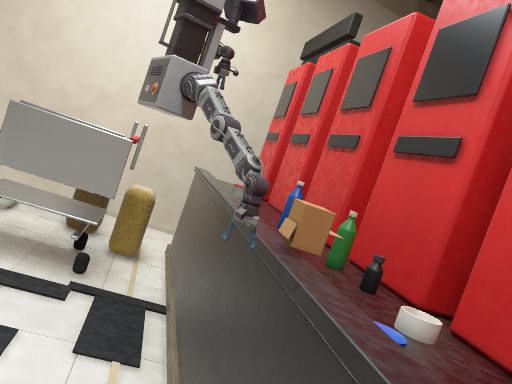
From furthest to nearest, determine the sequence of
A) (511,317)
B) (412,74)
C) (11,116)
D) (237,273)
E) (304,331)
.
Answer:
(11,116)
(412,74)
(237,273)
(511,317)
(304,331)

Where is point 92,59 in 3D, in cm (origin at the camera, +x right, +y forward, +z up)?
(-192.3, 543.6, 155.9)

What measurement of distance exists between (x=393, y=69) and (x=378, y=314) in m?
1.437

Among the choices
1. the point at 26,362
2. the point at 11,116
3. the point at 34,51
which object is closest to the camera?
the point at 26,362

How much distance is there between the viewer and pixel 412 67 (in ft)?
7.676

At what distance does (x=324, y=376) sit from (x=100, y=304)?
94.26 inches

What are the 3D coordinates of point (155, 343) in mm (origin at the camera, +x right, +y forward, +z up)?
(-600, 2759, -905)

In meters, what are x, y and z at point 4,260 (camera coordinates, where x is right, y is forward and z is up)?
(-1.742, 3.202, -0.475)

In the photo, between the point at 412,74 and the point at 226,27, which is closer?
the point at 226,27

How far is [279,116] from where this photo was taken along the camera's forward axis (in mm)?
4300

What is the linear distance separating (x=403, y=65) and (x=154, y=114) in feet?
12.746

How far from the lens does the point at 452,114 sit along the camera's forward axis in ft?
5.628

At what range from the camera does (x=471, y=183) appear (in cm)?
153.0

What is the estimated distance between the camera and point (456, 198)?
1544 millimetres

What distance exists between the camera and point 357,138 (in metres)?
2.437

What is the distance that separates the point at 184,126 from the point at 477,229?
459.1cm

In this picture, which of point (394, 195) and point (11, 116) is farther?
point (11, 116)

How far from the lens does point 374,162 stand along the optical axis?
2366 mm

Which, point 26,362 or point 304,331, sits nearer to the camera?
point 304,331

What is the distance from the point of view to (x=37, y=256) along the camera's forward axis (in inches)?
137.61

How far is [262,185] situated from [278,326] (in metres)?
0.400

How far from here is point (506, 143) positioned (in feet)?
5.039

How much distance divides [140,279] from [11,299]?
3.980 ft
